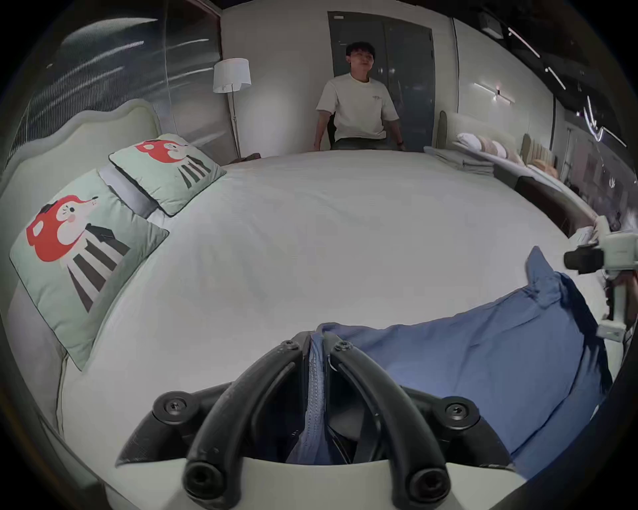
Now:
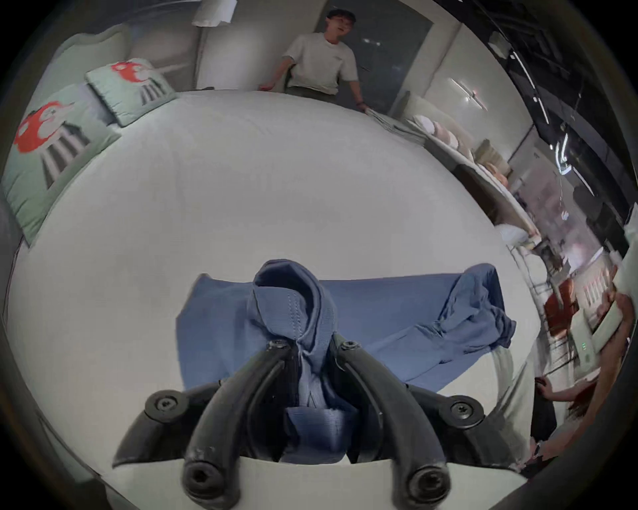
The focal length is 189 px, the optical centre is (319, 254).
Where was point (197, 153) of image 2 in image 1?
[294, 290]
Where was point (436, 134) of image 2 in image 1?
[484, 149]
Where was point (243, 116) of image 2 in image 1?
[320, 200]
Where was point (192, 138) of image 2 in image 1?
[271, 253]
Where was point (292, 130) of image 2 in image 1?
[391, 215]
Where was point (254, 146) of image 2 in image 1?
[366, 263]
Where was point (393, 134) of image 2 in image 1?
[464, 171]
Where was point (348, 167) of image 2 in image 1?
[477, 266]
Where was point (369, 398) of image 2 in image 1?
on the gripper
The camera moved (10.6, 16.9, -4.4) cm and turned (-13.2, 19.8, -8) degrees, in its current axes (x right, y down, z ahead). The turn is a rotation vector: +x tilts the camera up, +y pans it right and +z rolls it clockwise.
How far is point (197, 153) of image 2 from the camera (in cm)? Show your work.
Match in image 1: (294, 290)
Lens distortion: too large to triangulate
Depth by eye: about 27.0 cm
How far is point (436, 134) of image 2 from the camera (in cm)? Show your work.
Match in image 1: (484, 149)
Lens distortion: too large to triangulate
Depth by eye: about 198.4 cm
